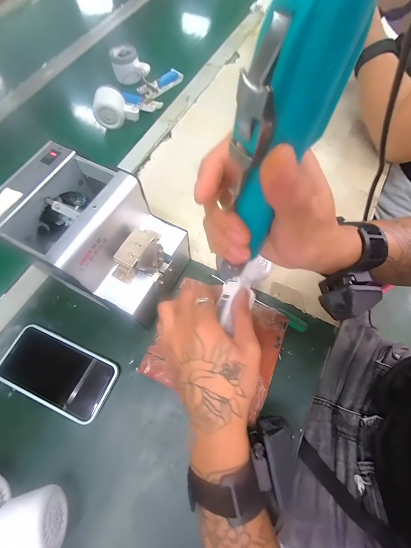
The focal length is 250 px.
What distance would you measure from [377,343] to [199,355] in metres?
0.408

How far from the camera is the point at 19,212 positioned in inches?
10.27

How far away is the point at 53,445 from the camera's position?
0.929 feet

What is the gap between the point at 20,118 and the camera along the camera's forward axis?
29.86 inches

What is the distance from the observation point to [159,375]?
288mm

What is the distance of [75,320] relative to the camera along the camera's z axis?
354mm

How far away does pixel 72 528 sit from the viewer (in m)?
0.258

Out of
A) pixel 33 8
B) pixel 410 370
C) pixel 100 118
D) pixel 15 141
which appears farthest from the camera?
pixel 33 8

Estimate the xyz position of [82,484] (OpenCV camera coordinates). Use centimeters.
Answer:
(-13.4, 22.9, 27.2)

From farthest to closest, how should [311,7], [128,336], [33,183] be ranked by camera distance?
[128,336] → [33,183] → [311,7]

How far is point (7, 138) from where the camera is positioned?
76.8cm

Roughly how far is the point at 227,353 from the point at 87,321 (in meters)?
0.226

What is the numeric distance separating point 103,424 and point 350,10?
1.252 feet

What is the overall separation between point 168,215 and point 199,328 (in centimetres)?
24.8

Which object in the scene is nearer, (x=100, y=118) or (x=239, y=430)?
(x=239, y=430)

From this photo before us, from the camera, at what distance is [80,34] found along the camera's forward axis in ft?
3.605

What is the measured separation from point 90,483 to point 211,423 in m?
0.176

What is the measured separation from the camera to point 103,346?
1.116ft

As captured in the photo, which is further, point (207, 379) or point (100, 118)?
point (100, 118)

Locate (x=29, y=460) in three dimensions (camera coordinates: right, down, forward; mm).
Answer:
(-195, 206, 277)

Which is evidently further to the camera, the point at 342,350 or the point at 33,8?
the point at 33,8

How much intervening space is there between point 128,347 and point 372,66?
597 mm

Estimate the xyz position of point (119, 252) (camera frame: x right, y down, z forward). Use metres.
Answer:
(-0.095, -0.024, 0.276)
